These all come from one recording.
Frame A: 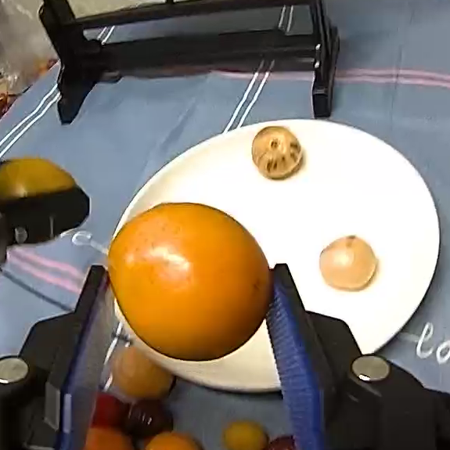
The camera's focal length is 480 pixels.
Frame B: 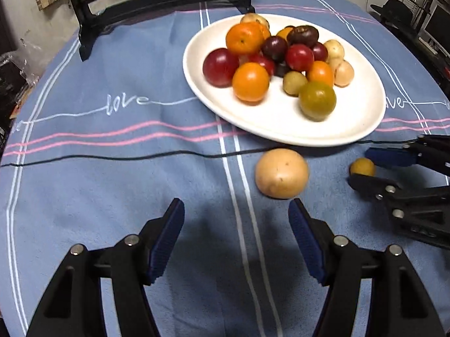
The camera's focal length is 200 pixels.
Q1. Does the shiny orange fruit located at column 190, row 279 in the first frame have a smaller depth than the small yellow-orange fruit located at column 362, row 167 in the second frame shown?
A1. Yep.

